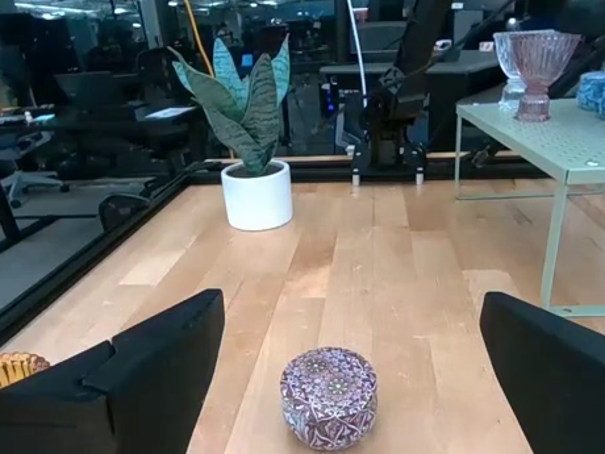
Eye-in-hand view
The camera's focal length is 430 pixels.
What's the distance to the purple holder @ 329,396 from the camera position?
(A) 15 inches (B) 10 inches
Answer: (B) 10 inches
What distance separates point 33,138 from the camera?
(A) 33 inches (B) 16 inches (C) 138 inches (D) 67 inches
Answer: (C) 138 inches
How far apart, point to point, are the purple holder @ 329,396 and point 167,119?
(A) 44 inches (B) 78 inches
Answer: (B) 78 inches
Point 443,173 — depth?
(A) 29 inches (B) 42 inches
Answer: (A) 29 inches
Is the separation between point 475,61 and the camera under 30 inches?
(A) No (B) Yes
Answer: (A) No
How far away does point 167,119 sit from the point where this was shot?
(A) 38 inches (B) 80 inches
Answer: (B) 80 inches
